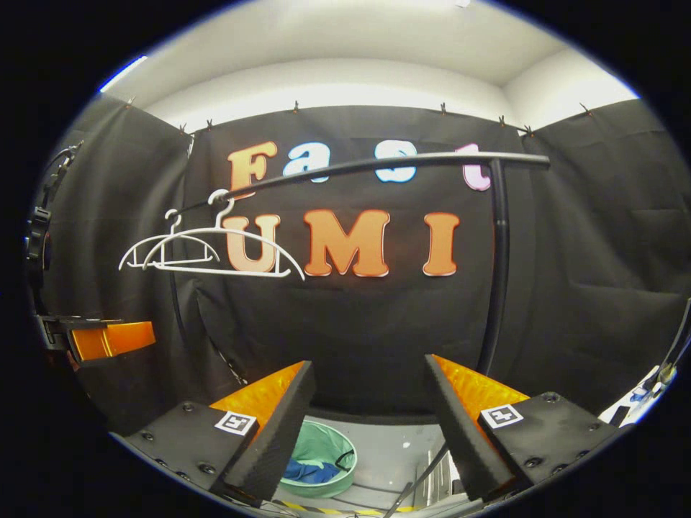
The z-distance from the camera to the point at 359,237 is 1.026 metres.
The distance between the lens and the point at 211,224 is 0.981 metres.
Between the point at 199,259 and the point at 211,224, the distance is 0.210 metres.
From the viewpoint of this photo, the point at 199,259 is 0.998 metres away.
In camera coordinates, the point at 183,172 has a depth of 0.960 metres.
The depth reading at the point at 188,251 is 0.986 metres.
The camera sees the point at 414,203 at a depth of 0.994 metres.
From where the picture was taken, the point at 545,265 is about 0.927 metres away.
